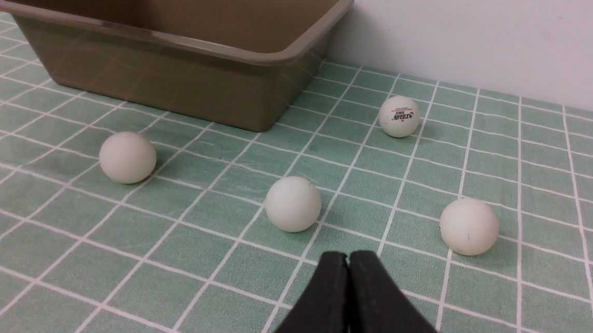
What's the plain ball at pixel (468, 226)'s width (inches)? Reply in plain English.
The estimated width of the plain ball at pixel (468, 226) is 1.6 inches.
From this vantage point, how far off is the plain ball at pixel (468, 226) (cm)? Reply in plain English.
Along the camera's viewing axis, the plain ball at pixel (468, 226) is 32.3 centimeters out.
